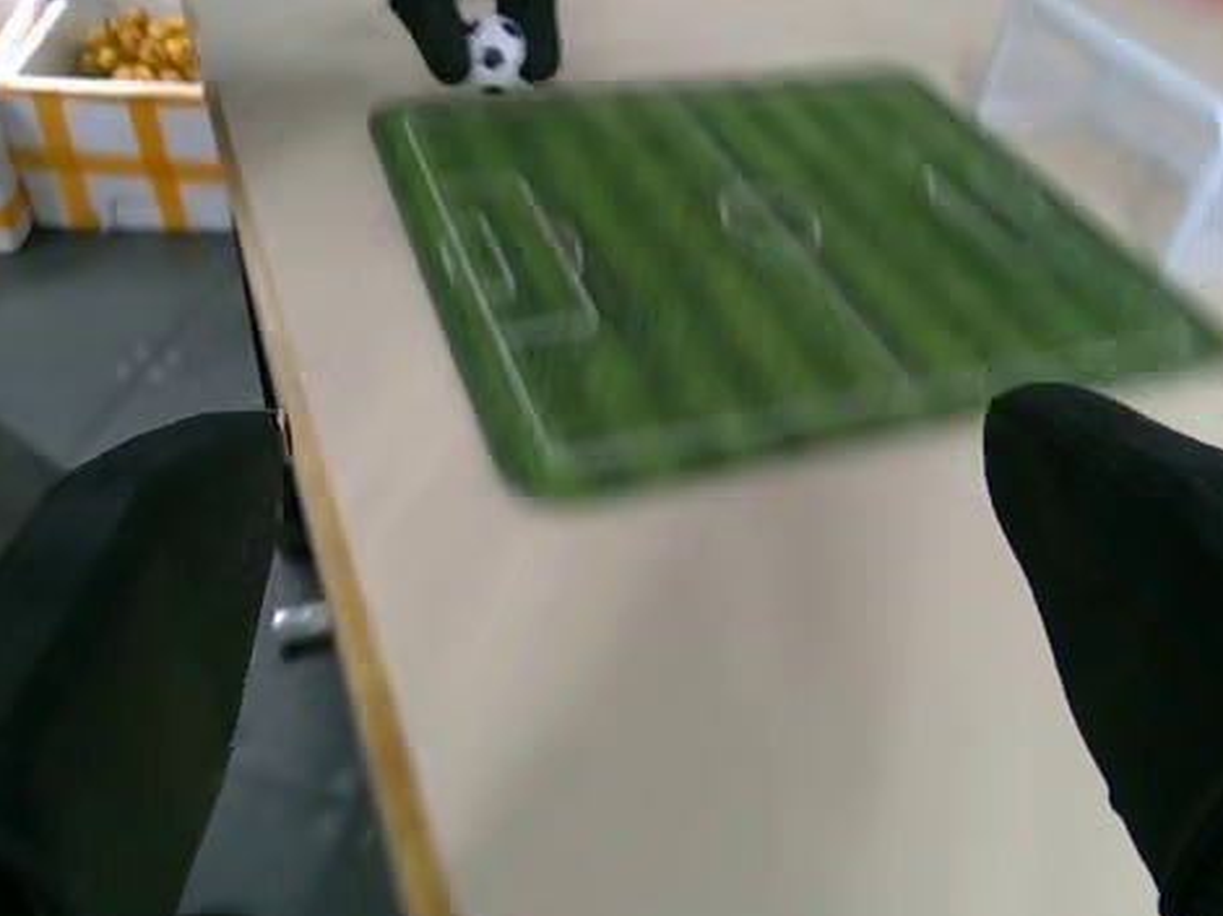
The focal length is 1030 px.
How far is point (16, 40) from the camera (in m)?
1.533
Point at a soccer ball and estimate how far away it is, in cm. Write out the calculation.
Pixel: (498, 40)
Opposite edges: (497, 16), (497, 89)
Apparent size = 89 − 16 = 73 px
Real size ≈ 2.1 cm
Distance from the camera = focal length × real size ÷ apparent size = 1030 × 2.1 ÷ 73 = 29.6 cm
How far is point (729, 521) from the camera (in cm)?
24.5
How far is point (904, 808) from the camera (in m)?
0.193
